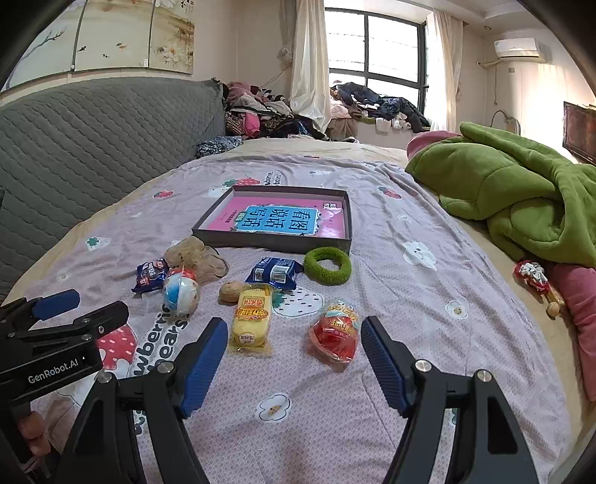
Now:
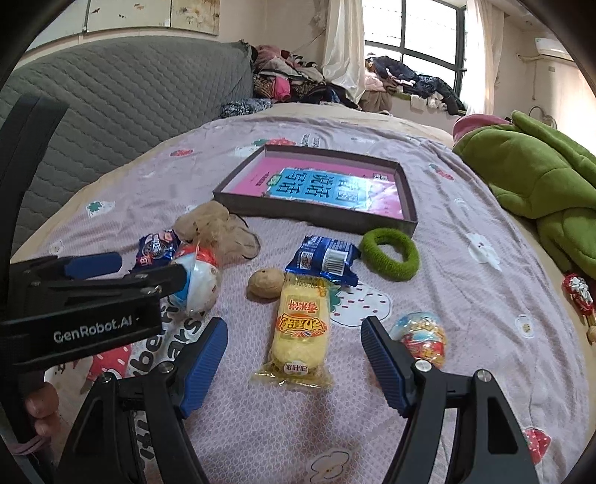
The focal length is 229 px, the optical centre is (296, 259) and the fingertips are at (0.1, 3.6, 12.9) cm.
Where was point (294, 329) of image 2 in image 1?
[246, 315]
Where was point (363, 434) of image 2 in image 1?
[298, 386]
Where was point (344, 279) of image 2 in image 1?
[286, 286]
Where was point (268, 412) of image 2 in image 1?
[230, 370]
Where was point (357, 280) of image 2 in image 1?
[296, 286]
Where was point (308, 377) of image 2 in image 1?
[256, 345]
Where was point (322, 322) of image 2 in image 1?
[265, 310]
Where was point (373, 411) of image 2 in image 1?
[305, 370]
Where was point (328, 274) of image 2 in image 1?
[275, 283]
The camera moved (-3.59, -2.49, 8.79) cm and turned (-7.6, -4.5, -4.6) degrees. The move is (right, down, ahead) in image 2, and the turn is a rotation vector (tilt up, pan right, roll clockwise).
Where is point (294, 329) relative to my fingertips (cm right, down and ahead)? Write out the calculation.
In image 1: (246, 315)
Lens distortion: small
Corrected for the turn = (246, 315) rotated by (7.6, 4.5, 4.6) degrees = (262, 280)
Disparity in y = 280 - 329 = -49 px
Pixels from centre = 280 - 259 = 21 px
Depth = (focal length × move down - pixels from centre × move ahead) / disparity = (229 × (-2.49) - 21 × 8.79) / (-49) = (-570.21 - 184.59) / (-49) = -754.8 / (-49) = 15.4 cm
Right of the camera = (x - centre x) × depth / focal length = (294 - 296) × 15.4 / 229 = -0.1 cm
Down from the camera = (y - centre y) × depth / focal length = (329 - 259) × 15.4 / 229 = 4.7 cm
From the fingertips = (right, down, depth) - fingertips = (-0.1, 4.7, 15.4) - (0.1, 3.6, 12.9) = (-0.2, 1.1, 2.5) cm
Between the fingers? no
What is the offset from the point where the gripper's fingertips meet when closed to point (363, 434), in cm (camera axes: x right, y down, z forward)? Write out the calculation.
In image 1: (298, 386)
Lens distortion: too large to triangulate
Depth by eye ≈ 11.6 cm
Right of the camera ≈ 4.5 cm
Down from the camera ≈ 11.8 cm
From the fingertips = (right, down, depth) - fingertips = (4.5, 11.8, 11.6) - (0.1, 3.6, 12.9) = (4.4, 8.2, -1.3) cm
Between the fingers? no
